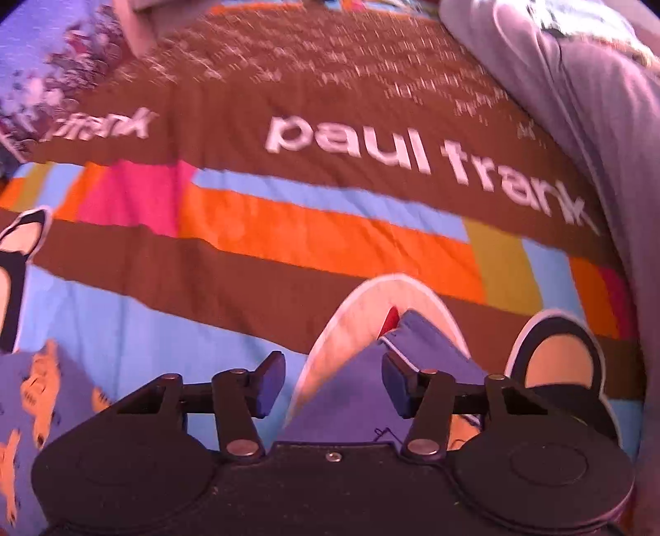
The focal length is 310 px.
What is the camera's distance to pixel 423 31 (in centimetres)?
58.5

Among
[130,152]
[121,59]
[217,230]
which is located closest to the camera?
[217,230]

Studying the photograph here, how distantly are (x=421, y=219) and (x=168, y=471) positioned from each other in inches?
10.41

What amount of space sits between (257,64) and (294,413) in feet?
1.724

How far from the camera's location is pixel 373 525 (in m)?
0.037

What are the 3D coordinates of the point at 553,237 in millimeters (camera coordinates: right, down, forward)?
(235, -50, 269)

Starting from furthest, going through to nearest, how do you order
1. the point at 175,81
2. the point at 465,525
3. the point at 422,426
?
the point at 175,81 > the point at 422,426 > the point at 465,525

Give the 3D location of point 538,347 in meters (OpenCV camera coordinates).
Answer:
(0.170, 0.053, 0.213)

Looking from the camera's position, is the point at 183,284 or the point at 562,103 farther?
the point at 562,103

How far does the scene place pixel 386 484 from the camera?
0.152 ft

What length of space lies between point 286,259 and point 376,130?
20.2 centimetres

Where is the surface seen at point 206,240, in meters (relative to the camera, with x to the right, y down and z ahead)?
(-0.106, -0.036, 0.240)

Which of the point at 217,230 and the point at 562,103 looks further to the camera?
the point at 562,103

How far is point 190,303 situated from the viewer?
214 mm

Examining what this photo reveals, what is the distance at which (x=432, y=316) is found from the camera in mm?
222

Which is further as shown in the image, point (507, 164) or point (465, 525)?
point (507, 164)

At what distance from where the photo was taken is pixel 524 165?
0.322m

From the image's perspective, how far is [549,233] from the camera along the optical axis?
272 millimetres

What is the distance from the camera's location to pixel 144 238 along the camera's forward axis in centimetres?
23.4

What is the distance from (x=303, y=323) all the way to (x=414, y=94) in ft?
1.238

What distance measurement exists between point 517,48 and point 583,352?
0.541 m

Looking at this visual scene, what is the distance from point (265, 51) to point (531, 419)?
638 mm

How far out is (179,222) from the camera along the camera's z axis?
246 millimetres
